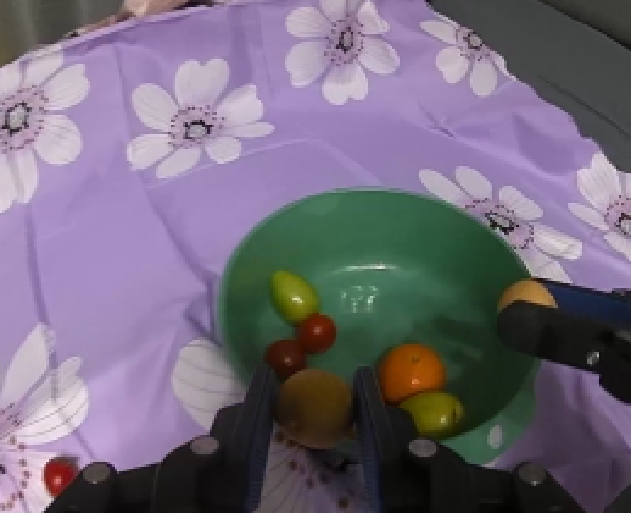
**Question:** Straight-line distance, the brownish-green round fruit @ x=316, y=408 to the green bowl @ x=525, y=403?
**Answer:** A string stretched from the brownish-green round fruit @ x=316, y=408 to the green bowl @ x=525, y=403 would measure 12.7 cm.

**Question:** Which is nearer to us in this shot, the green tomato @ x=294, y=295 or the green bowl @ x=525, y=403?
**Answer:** Of the green tomato @ x=294, y=295 and the green bowl @ x=525, y=403, the camera is closer to the green bowl.

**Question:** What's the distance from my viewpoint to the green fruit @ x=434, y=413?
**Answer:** The estimated depth of the green fruit @ x=434, y=413 from the camera is 17.4 cm.

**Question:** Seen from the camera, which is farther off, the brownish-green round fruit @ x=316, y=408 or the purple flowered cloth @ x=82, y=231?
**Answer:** Between the purple flowered cloth @ x=82, y=231 and the brownish-green round fruit @ x=316, y=408, the one that lies farther from the camera is the purple flowered cloth.

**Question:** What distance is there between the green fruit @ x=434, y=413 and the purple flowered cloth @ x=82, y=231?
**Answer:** The segment joining the green fruit @ x=434, y=413 and the purple flowered cloth @ x=82, y=231 has a length of 40.8 cm.

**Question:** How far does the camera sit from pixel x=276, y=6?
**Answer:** The camera is separated from pixel x=276, y=6 by 52.7 cm.

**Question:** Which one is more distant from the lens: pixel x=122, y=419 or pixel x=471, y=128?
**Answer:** Of pixel x=122, y=419 and pixel x=471, y=128, the camera is farther from pixel x=471, y=128.

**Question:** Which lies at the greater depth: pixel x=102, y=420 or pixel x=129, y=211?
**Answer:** Between pixel x=102, y=420 and pixel x=129, y=211, the greater distance from the camera belongs to pixel x=129, y=211.

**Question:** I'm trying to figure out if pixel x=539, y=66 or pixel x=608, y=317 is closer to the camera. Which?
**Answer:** Between pixel x=539, y=66 and pixel x=608, y=317, the one more in the foreground is pixel x=608, y=317.

